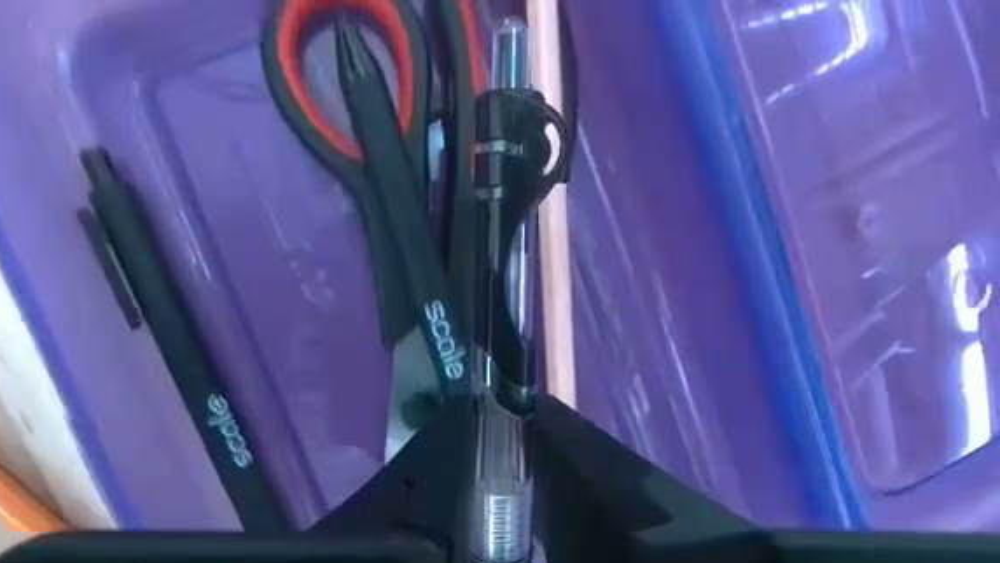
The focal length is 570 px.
Placing a thin print of this photo face down on a lightbox and looking down through the paper, which side would the red-handled scissors located at <340, 67> appear on: right or left?
Answer: right
If someone looked at this image through the back of the sheet, on which side of the black pen located at <499, 263> would they see the red-handled scissors located at <340, 67>, left or right?
Answer: right
If your eyes travel up the frame, which of the red-handled scissors located at <340, 67> or the black pen located at <499, 263> is the final one they meet?
Answer: the red-handled scissors
